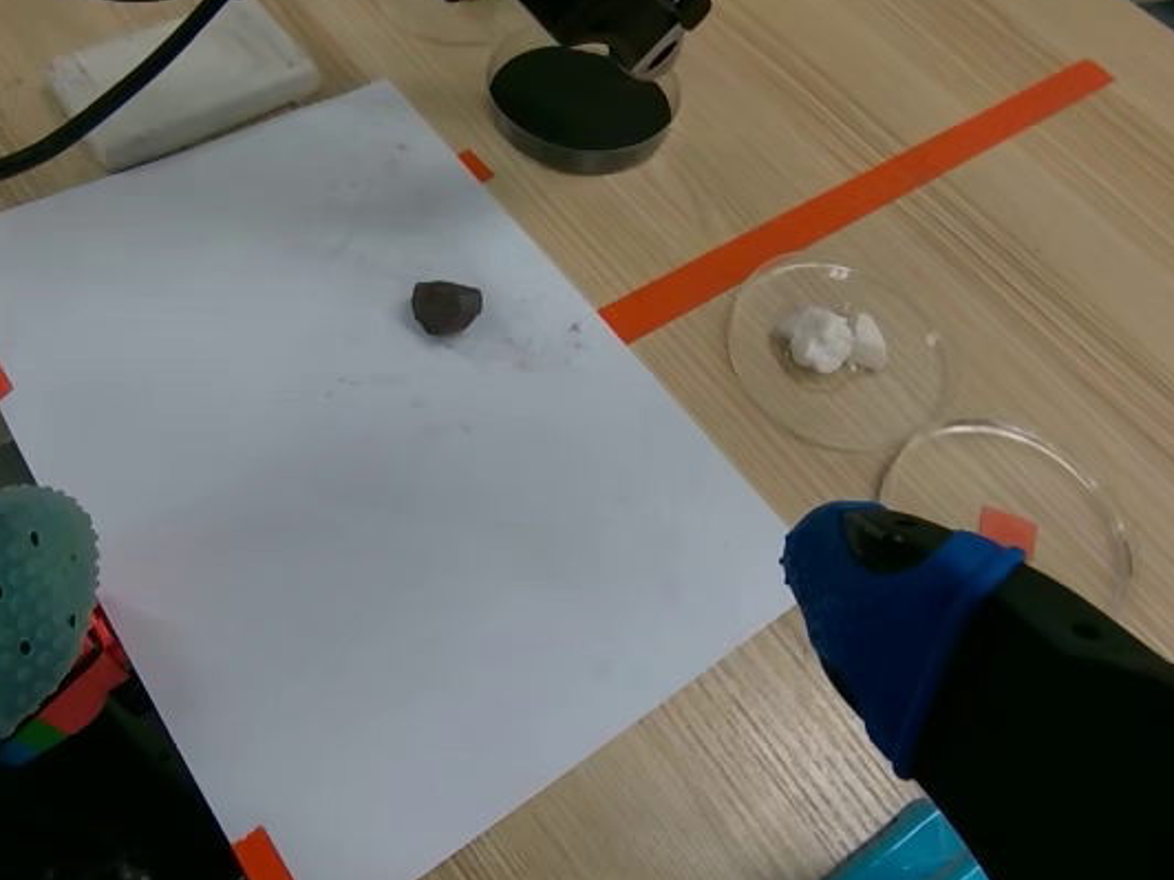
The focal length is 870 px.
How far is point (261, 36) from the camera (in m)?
0.388
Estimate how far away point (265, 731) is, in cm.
27.0
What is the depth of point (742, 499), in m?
0.320
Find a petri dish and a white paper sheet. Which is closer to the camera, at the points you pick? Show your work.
Petri dish: pixel (852, 409), depth ≈ 34.1 cm
White paper sheet: pixel (411, 567), depth ≈ 29.7 cm
Compare the depths: 29.7 < 34.1
Answer: white paper sheet
